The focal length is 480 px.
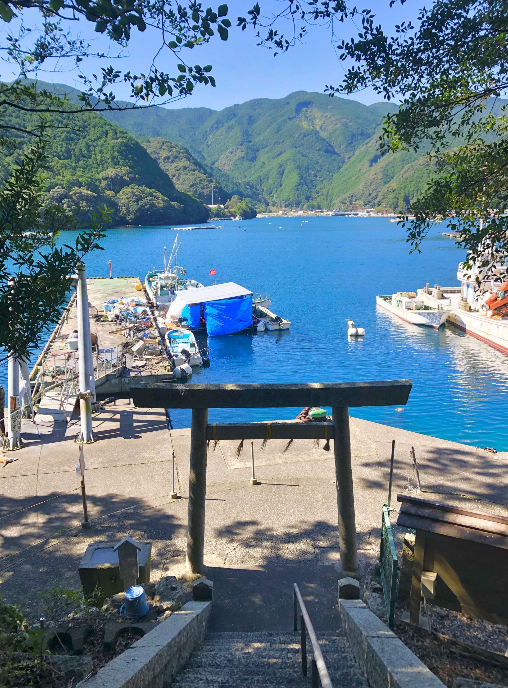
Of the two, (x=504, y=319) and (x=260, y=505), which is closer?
(x=260, y=505)

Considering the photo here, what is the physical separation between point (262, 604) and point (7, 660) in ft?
11.7

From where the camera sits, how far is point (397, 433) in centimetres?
1377

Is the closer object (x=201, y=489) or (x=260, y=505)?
(x=201, y=489)

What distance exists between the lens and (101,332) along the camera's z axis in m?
31.8

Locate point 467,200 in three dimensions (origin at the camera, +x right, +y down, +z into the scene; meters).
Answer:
(3.56, -2.39, 7.93)

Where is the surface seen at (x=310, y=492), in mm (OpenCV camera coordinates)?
(1192, 3144, 10047)

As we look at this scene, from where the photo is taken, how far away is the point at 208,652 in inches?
204

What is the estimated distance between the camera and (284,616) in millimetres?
6285

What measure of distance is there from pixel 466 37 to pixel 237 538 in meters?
9.29

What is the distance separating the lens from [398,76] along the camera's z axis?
828 centimetres

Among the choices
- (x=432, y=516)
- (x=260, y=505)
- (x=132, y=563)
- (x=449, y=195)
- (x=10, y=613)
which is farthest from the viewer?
(x=260, y=505)

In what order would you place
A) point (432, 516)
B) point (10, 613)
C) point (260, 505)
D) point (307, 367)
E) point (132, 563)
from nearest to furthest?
point (10, 613), point (432, 516), point (132, 563), point (260, 505), point (307, 367)

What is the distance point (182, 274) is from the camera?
5681 centimetres

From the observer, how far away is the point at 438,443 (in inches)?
506

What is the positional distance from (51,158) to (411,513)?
5655 mm

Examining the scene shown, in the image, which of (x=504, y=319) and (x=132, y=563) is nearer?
(x=132, y=563)

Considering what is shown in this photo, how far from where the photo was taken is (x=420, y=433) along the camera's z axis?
20.5 m

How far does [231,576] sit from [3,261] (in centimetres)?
554

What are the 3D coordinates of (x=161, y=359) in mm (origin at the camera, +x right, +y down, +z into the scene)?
(-5284, 864, 27281)

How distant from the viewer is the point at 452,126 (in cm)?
930

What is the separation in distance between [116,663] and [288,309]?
150ft

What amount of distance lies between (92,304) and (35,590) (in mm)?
36448
